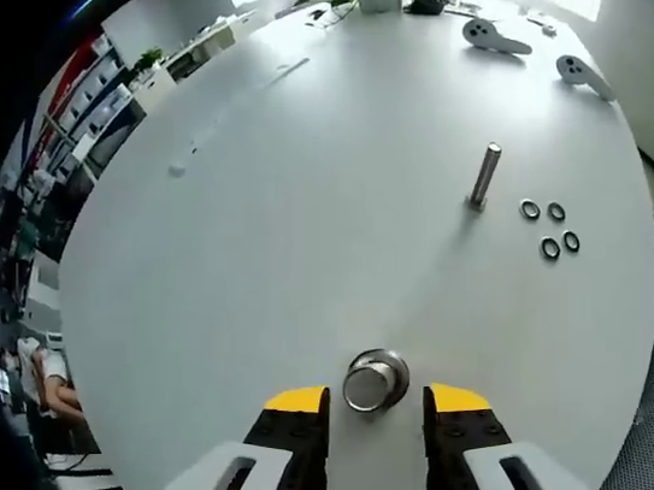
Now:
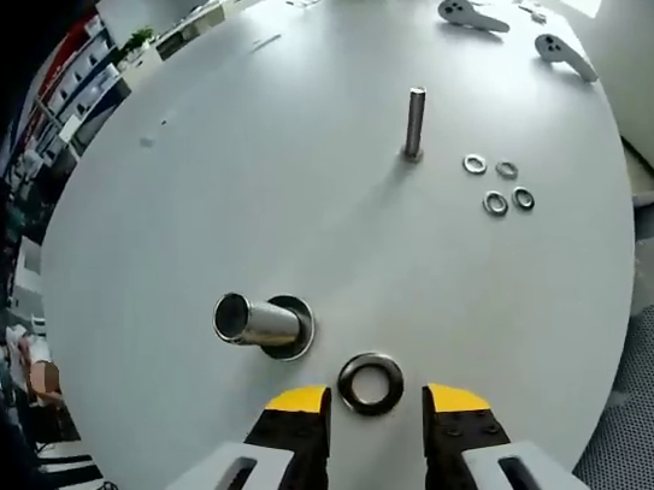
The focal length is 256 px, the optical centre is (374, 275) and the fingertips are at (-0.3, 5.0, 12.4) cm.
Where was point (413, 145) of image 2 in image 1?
[480, 194]
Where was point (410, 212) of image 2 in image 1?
[480, 260]
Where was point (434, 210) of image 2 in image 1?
[500, 257]
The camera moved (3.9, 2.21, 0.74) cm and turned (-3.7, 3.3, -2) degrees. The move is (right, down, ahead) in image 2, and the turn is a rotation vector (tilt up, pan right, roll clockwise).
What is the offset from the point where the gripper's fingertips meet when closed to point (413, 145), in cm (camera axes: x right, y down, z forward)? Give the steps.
Match in image 1: (480, 194)
Lens distortion: too large to triangulate
Depth ≈ 15.3 cm
Right of the camera ≈ 2.6 cm
Down from the camera ≈ -8.7 cm
Offset = (right, down, depth) − fingertips = (2.6, -8.7, 15.3) − (-0.3, 5.0, 12.4) = (2.9, -13.7, 2.9) cm
Would closing now pinch that exact spot? no
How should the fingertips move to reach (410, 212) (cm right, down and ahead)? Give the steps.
Match in image 1: (480, 260)
Lens distortion: too large to triangulate
Depth ≈ 15.6 cm
Right of the camera ≈ 2.2 cm
Down from the camera ≈ -4.0 cm
Offset = (right, down, depth) − fingertips = (2.2, -4.0, 15.6) − (-0.3, 5.0, 12.4) = (2.5, -9.0, 3.2) cm
Would closing now pinch that exact spot? no
